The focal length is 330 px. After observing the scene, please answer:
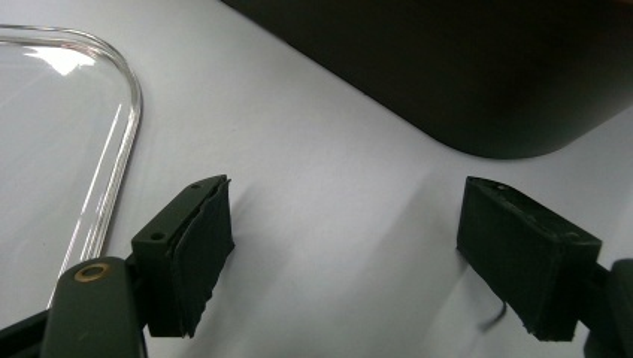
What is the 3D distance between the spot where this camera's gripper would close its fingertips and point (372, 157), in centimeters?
1.8

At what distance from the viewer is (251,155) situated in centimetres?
11.6

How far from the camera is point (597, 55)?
66mm

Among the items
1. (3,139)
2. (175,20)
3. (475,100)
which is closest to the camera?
(475,100)

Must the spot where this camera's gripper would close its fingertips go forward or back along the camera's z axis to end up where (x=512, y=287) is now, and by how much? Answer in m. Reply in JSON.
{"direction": "back", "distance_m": 0.043}

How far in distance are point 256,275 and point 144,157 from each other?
0.059 meters

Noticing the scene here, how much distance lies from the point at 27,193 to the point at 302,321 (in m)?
0.104

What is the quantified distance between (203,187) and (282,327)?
1.89 inches

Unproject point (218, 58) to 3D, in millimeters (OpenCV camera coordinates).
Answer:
(-40, -49, 131)

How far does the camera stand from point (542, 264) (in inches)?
2.43

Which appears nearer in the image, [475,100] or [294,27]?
[475,100]

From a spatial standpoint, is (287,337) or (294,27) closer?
(287,337)

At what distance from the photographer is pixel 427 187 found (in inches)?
4.40

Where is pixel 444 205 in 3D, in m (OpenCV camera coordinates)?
(0.043, 0.009, 0.109)

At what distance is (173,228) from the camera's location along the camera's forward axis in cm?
6.4

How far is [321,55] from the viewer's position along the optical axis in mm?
123

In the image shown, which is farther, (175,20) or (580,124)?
(175,20)

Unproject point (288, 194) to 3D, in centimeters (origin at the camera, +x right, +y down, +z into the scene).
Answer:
(-0.9, 0.5, 11.1)

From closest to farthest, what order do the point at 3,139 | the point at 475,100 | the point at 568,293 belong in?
the point at 568,293
the point at 475,100
the point at 3,139

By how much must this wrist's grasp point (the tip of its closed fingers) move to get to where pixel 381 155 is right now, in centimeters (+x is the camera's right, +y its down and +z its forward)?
(1.3, -1.6, 0.2)

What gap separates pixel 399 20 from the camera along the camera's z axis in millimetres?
86

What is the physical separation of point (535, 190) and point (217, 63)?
12.7 centimetres

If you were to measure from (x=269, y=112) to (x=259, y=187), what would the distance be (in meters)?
0.030

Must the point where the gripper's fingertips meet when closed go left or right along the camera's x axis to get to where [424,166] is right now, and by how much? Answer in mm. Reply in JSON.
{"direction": "right", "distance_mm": 29}

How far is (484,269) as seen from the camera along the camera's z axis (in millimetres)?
81

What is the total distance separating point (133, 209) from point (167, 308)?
2.31 inches

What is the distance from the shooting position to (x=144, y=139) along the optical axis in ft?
0.388
